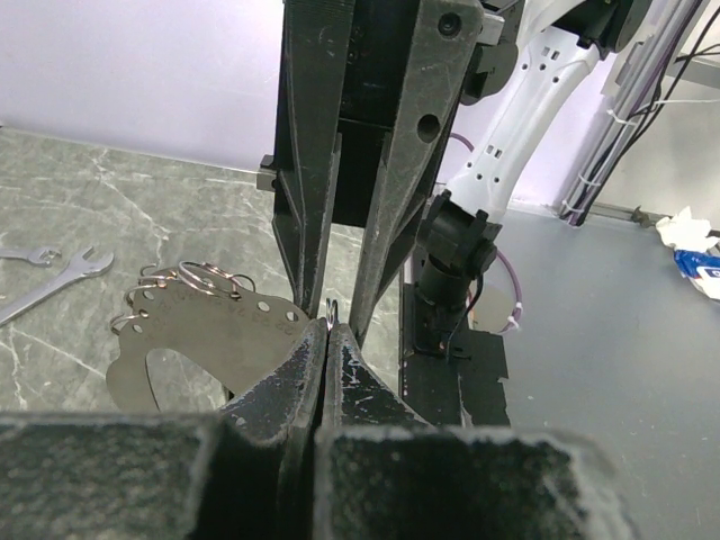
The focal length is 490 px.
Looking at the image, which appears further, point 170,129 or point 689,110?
point 689,110

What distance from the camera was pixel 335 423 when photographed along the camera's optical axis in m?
0.074

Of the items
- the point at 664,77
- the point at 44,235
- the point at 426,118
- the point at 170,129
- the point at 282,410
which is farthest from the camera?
the point at 170,129

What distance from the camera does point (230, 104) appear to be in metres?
0.782

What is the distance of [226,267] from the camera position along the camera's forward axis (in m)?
0.622

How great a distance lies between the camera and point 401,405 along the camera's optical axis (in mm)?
84

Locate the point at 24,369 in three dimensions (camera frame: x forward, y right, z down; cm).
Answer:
(46.7, -33.1, 9.8)

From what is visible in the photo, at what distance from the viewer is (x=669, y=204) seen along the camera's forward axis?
1.040 meters

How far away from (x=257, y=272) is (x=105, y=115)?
0.435 m

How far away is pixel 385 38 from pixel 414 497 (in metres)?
0.161

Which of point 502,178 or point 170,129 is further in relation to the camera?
point 170,129

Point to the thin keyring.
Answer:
(333, 306)

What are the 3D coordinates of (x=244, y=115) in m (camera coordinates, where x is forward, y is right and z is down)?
(0.795, -0.190, -0.254)

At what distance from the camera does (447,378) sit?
0.543m

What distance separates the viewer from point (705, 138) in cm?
95.8

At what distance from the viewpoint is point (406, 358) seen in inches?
21.92

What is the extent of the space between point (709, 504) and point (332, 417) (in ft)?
1.897

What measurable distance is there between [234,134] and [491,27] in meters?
0.711
